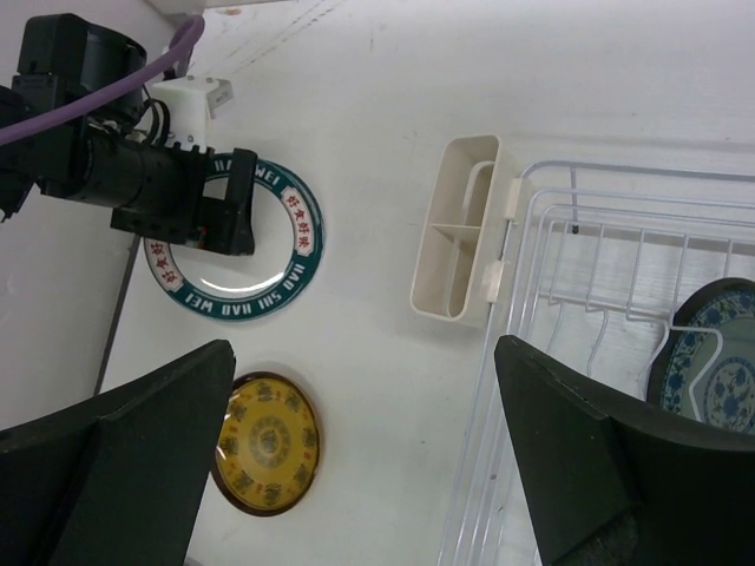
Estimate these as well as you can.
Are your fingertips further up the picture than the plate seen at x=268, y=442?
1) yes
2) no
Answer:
1)
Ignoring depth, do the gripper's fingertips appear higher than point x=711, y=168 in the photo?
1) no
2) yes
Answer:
1)
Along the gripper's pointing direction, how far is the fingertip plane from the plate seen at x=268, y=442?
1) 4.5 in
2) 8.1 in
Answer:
1)
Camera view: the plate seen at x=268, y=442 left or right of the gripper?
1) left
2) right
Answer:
1)
